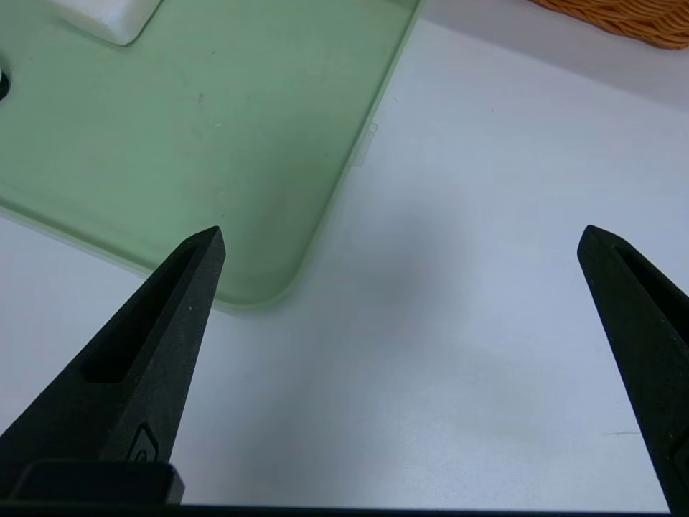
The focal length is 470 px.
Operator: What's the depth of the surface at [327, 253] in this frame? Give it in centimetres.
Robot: 27.7
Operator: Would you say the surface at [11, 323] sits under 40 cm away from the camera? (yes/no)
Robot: yes
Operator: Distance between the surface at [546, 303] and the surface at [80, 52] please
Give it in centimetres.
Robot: 33.4
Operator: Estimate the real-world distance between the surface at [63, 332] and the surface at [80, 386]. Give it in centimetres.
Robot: 23.2
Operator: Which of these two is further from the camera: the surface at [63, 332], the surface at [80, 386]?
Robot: surface at [63, 332]
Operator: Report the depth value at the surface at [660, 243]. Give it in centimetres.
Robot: 27.3
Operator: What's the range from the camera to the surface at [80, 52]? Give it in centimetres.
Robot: 30.9
